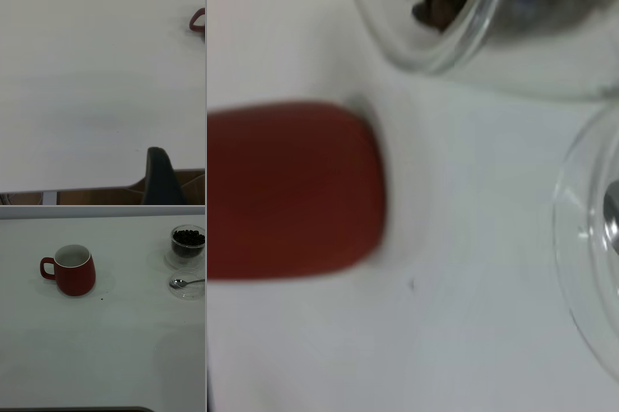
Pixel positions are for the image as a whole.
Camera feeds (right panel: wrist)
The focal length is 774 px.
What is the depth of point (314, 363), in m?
0.529
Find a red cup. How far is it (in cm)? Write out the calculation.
Location: (278, 190)
Edge pixels: (271, 105), (286, 276)
Apparent span = sqrt((286 - 271)^2 + (276 - 105)^2) = 172 px
Physical span: about 8.3 cm
Distance = focal length * physical span / apparent span = 774 * 8.3 / 172 = 37.4 cm
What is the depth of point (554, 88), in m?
0.242
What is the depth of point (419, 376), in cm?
36.9
